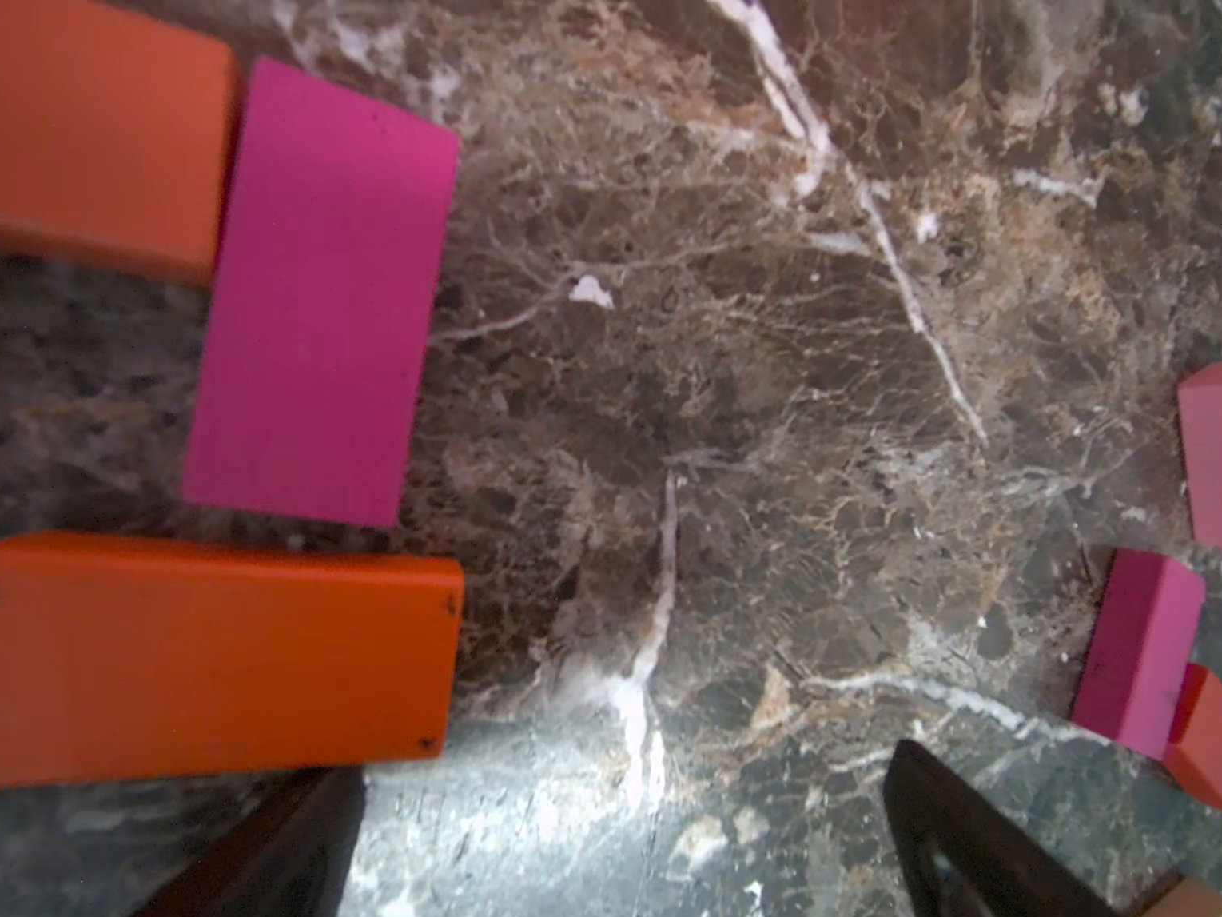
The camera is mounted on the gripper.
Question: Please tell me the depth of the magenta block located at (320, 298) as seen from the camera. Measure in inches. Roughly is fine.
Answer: Close to 3 inches.

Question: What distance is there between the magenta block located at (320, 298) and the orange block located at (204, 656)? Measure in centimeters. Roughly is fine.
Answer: The distance is about 5 centimeters.

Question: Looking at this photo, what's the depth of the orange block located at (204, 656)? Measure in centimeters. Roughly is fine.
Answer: Estimated at 8 centimeters.

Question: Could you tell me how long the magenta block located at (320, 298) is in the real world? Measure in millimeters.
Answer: 59 millimeters end to end.

